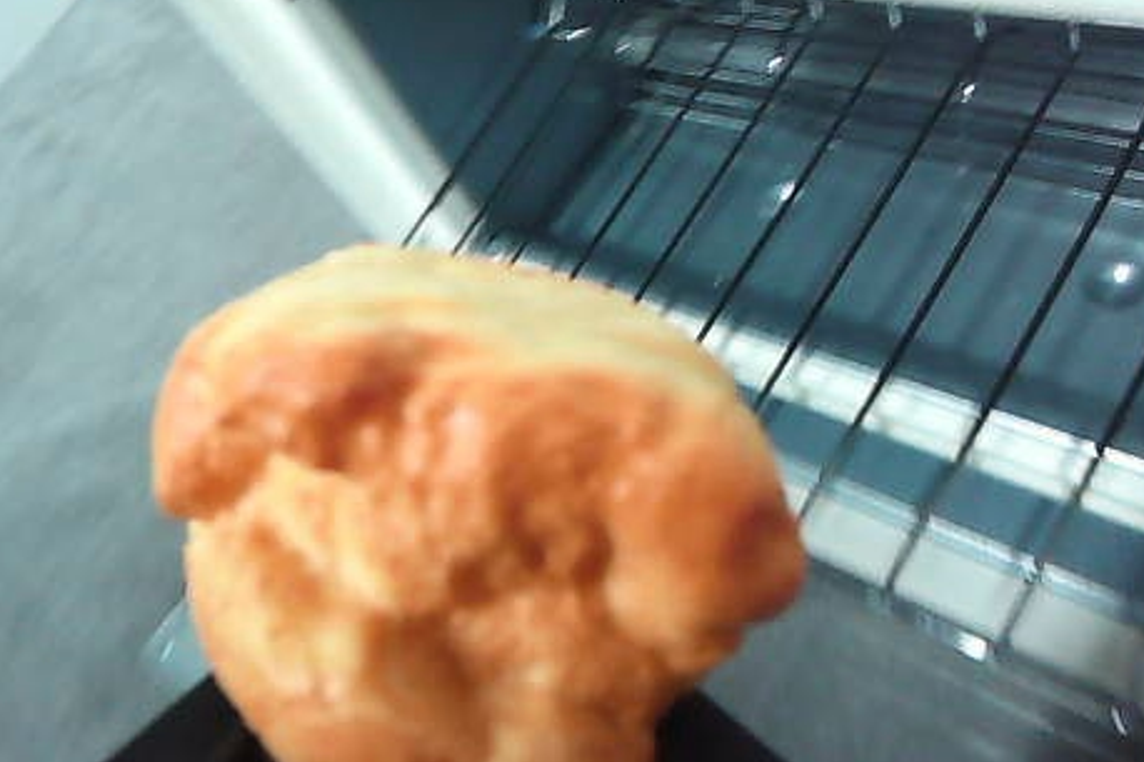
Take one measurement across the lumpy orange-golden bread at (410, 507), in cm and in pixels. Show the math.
Real span ~ 4.5 cm
Endpoints: (178, 353), (686, 691)
Span in pixels = sqrt((686 - 178)**2 + (691 - 353)**2) = 610 px
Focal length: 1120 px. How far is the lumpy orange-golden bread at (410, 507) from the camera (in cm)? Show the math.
Distance = focal length * real span / span in pixels = 1120 * 4.5 / 610 = 8.3 cm
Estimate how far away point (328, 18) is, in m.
0.32
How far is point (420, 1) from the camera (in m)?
0.34
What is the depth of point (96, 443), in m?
0.51
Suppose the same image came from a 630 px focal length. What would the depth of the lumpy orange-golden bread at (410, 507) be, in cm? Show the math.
Distance = focal length * real span / span in pixels = 630 * 4.5 / 610 = 4.6 cm
